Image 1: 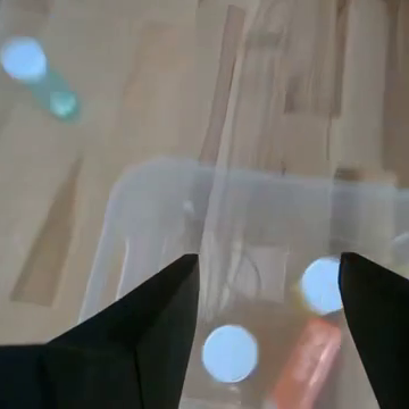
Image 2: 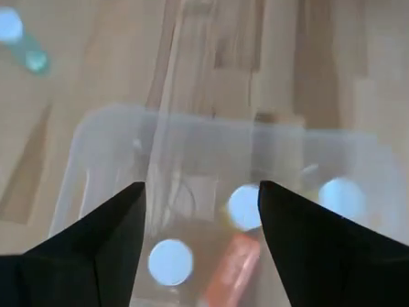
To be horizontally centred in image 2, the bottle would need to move right.
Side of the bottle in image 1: left.
